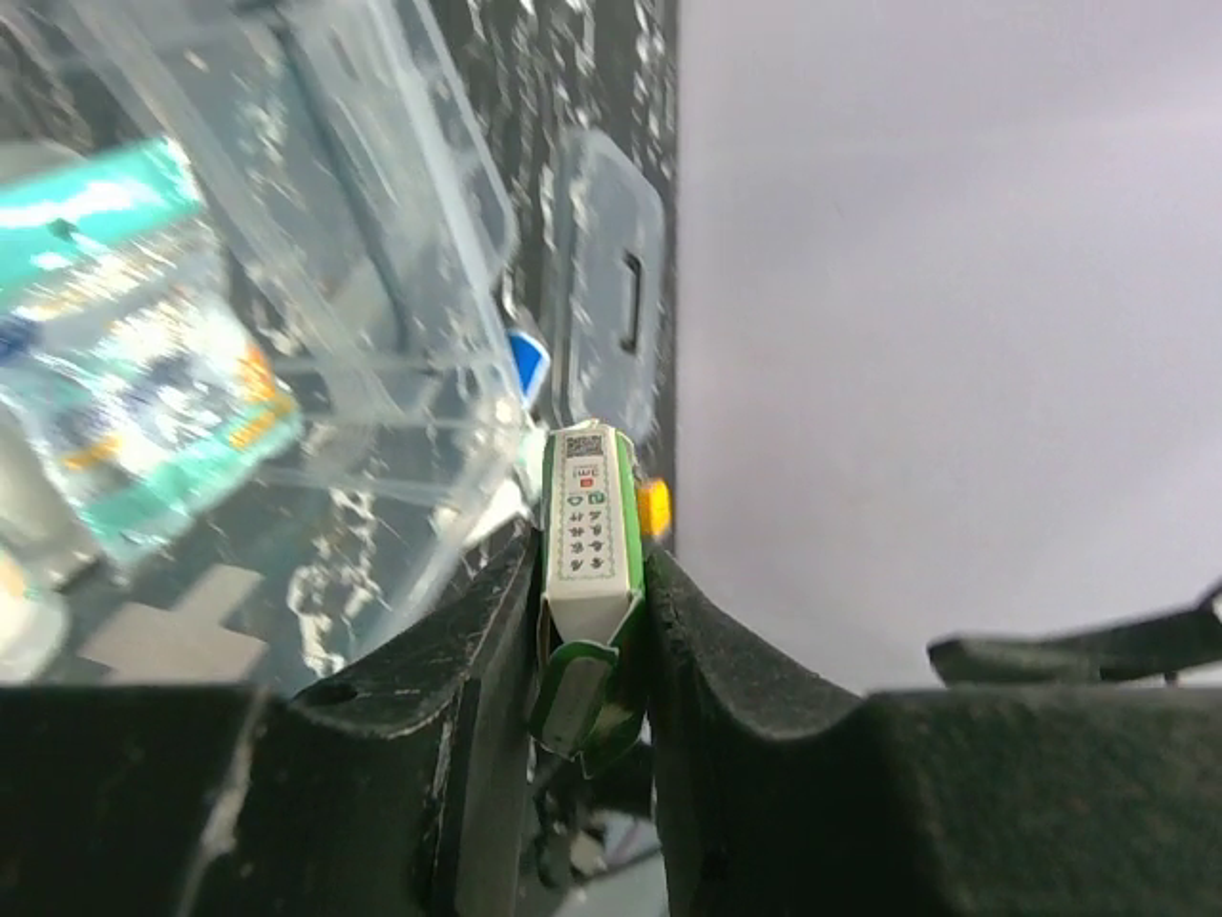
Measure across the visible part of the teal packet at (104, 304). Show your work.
True size ≈ 9.7 cm
Opposite edges: (45, 172), (198, 514)
Size in the image = √((198 − 45)² + (514 − 172)²) = 375 px
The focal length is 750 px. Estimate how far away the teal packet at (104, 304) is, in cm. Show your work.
Distance = focal length × true size ÷ size in the image = 750 × 9.7 ÷ 375 = 19.4 cm
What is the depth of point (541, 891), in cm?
55.8
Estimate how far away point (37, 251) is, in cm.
18.2
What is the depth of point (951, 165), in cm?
70.8
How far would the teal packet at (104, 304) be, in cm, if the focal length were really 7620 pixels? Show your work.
Distance = focal length × true size ÷ size in the image = 7620 × 9.7 ÷ 375 = 197.1 cm
